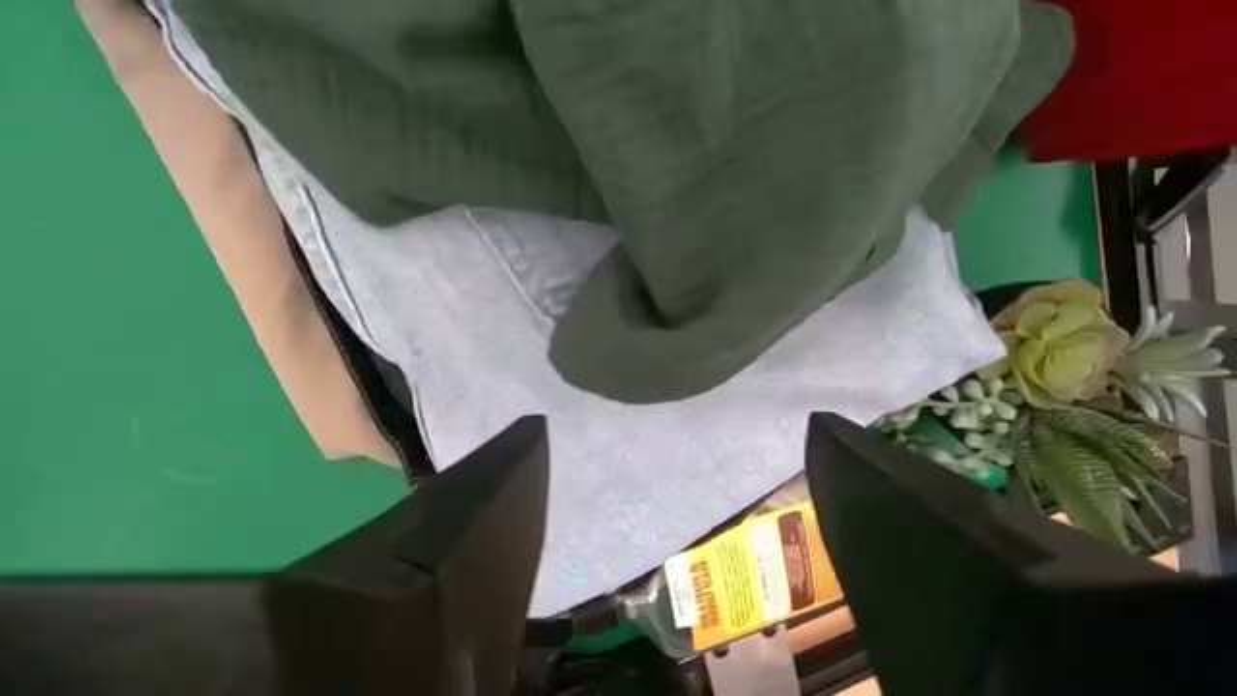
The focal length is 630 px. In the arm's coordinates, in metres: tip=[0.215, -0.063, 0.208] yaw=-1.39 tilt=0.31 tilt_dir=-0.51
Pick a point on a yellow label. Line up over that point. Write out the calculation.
Yellow label: at (745, 569)
Going straight down, the gripper lands at: (602, 379)
Error right in the image ≈ 0.091 m
Error up in the image ≈ -0.116 m
Image right, in the arm's axes = (cos(yaw), sin(yaw)) = (cos(-1.39), sin(-1.39)) = (0.180, -0.984)
Image up, in the arm's axes = (-sin(yaw), cos(yaw)) = (0.984, 0.180)
Move = error right × image right + error up × image up = 0.091 × (0.180, -0.984) + (-0.116) × (0.984, 0.180) = (-0.098, -0.110) m
Goal = tip + move = (0.215, -0.063) + (-0.098, -0.110) = (0.117, -0.173) m
Length of the move = √((-0.098)² + (-0.110)²) = 0.147 m
Already lined up (within 0.02 m)? 0.147 ≥ 0.02, so no
